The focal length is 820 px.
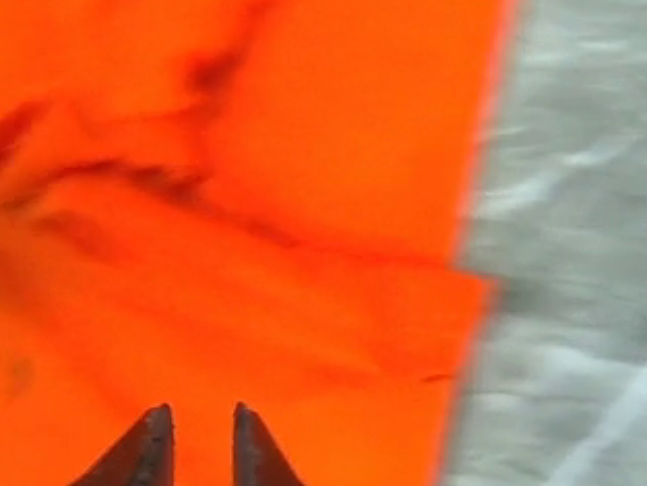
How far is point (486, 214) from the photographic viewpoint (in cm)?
23.9

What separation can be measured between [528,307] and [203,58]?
116 millimetres

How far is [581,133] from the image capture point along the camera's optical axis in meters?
0.231

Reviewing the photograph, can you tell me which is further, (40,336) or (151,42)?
(40,336)

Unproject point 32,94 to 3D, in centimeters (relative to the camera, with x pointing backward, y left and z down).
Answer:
(-25.0, 9.1, -4.6)

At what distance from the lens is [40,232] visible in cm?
25.5

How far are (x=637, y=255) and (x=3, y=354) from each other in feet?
0.651

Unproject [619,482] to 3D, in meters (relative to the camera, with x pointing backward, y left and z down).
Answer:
(-0.242, -0.086, 0.070)

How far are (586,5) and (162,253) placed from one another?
0.136 m

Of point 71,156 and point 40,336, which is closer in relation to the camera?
point 71,156

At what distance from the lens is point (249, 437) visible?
123 millimetres

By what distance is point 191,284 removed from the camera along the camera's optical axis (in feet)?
0.813

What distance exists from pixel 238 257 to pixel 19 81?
0.295 ft

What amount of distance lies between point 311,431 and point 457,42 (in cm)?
11.9

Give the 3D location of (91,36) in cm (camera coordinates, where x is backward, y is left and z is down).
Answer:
(-24.6, 7.0, -6.2)

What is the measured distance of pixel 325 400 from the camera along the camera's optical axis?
0.801 feet

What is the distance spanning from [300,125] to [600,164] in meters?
0.082

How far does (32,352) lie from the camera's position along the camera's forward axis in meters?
0.261

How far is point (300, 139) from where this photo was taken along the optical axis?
23.9 centimetres

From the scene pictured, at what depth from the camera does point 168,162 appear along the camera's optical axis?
0.233 metres
